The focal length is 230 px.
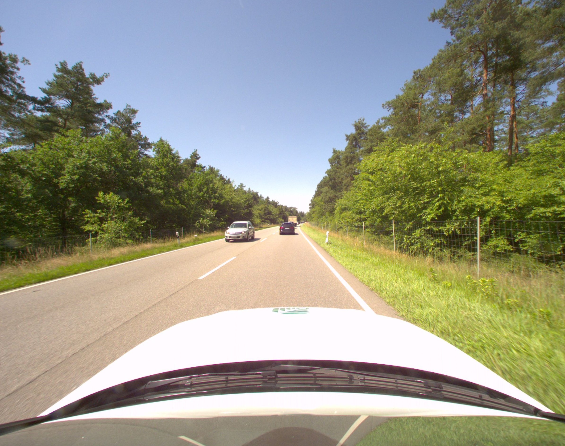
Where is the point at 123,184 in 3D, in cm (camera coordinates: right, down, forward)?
(-1380, -334, 2020)

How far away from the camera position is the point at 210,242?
1825 cm

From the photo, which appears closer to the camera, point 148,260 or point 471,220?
point 148,260

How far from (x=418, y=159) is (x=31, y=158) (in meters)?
25.6

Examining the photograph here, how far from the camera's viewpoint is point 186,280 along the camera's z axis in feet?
20.3

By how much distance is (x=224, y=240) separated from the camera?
2013 cm

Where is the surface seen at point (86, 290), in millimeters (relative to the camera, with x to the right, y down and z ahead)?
(-4544, 1545, 5447)

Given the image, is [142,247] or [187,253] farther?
[142,247]

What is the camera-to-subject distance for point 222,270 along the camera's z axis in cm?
732

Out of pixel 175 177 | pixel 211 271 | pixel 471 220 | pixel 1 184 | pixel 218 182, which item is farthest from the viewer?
pixel 218 182

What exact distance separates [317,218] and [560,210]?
202 feet

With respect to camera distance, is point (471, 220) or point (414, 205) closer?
point (471, 220)

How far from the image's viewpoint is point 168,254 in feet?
37.5

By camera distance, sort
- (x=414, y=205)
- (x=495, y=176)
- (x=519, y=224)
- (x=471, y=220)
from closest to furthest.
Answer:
(x=519, y=224)
(x=495, y=176)
(x=471, y=220)
(x=414, y=205)

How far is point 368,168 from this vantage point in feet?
47.4

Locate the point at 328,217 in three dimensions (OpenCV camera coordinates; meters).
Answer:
(11.45, -1.41, 56.76)

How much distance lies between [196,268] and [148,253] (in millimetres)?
5200

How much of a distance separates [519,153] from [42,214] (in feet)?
110

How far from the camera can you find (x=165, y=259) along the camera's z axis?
9992mm

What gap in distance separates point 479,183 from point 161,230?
28.0 meters

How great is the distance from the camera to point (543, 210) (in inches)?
318

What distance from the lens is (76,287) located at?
5.73m

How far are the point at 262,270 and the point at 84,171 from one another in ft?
58.0
